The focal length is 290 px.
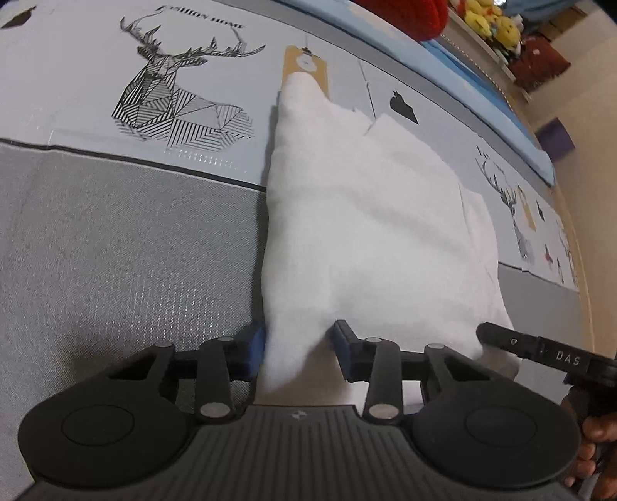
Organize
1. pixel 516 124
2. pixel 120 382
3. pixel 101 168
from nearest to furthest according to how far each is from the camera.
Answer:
pixel 120 382 → pixel 101 168 → pixel 516 124

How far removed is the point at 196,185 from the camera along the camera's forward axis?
0.191 meters

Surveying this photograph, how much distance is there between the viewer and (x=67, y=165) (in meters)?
0.147

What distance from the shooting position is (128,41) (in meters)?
0.198

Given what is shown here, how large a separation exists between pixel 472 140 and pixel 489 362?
484 mm

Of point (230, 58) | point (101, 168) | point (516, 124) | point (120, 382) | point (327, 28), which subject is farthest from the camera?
point (516, 124)

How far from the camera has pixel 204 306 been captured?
6.64 inches

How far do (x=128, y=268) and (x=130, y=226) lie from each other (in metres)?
0.028

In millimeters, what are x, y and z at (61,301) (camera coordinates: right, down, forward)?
(-144, 25, 126)

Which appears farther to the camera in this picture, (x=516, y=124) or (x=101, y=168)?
(x=516, y=124)

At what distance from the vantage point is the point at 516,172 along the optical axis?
23.93 inches

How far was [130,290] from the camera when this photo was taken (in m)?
0.150

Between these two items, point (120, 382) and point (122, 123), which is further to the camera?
point (122, 123)

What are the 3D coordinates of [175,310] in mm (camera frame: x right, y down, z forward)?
(-76, 31, 160)

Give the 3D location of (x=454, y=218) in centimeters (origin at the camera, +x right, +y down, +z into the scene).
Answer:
(14.3, -3.7, 24.0)

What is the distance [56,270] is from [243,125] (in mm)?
188

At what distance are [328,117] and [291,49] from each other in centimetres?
17.7

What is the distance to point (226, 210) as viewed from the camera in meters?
0.196

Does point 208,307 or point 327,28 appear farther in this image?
point 327,28

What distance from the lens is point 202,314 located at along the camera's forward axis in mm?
167

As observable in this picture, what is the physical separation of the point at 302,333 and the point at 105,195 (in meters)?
0.157

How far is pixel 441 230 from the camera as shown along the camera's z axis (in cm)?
22.8

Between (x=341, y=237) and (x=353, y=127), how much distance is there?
0.135 meters
